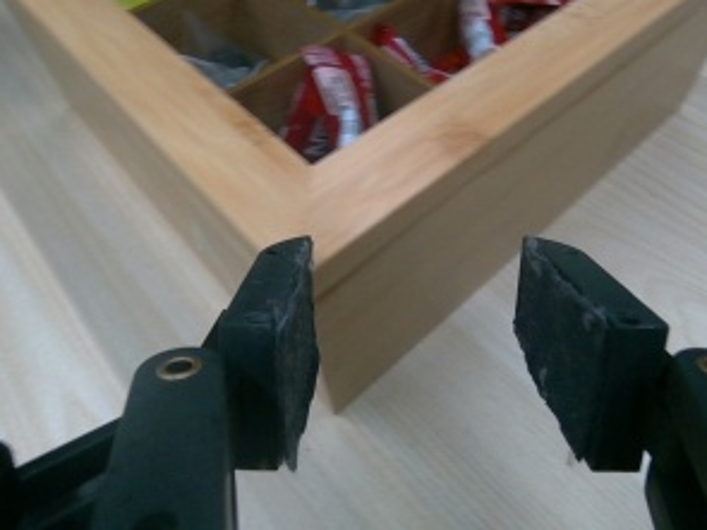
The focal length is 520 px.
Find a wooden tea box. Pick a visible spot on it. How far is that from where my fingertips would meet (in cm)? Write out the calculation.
Where the fingertips would meet: at (411, 281), depth ≈ 11.2 cm
Wooden tea box: at (490, 147), depth ≈ 13.5 cm
Ahead = object depth - fingertip depth = 13.5 - 11.2 = 2.3 cm
Right of the fingertips ≈ 2.2 cm
Down from the fingertips ≈ -3.3 cm
Total distance = sqrt(ahead^2 + right^2 + down^2) = sqrt(2.3^2 + 2.2^2 + (-3.3)^2) = 4.6 cm
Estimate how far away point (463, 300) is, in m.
0.201
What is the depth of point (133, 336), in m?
0.200
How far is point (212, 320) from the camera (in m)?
0.203
